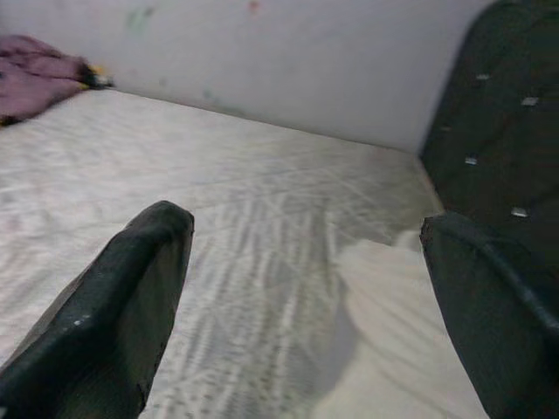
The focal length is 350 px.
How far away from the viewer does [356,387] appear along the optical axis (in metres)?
0.37

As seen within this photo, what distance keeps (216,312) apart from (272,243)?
8.71 inches

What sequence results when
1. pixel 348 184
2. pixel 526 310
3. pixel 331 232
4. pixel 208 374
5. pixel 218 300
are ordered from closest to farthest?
pixel 526 310 → pixel 208 374 → pixel 218 300 → pixel 331 232 → pixel 348 184

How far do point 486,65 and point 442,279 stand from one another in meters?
1.04

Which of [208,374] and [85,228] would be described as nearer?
[208,374]

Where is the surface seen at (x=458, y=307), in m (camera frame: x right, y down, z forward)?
(0.043, 0.025, 0.085)

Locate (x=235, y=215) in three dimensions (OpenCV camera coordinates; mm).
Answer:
(-103, 24, 834)

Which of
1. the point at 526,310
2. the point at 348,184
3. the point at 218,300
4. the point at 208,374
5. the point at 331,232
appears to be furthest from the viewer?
the point at 348,184

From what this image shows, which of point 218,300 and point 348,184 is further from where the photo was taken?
point 348,184

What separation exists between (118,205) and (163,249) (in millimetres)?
795

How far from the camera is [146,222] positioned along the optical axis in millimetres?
79

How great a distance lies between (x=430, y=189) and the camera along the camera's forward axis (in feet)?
3.59

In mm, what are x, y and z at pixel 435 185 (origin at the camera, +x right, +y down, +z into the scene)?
(472, -59, 1076)

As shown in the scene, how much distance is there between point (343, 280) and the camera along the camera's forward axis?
1.851 ft

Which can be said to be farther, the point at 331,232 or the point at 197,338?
the point at 331,232

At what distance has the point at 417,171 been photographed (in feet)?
3.95

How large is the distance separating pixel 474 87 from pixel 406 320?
797 mm

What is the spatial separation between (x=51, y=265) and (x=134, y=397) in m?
0.67

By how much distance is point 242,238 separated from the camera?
0.77 m

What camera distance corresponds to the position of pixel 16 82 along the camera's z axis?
47.32 inches

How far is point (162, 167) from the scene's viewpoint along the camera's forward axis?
96.7cm

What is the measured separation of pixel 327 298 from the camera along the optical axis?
66.2 cm

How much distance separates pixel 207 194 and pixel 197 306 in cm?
35.8
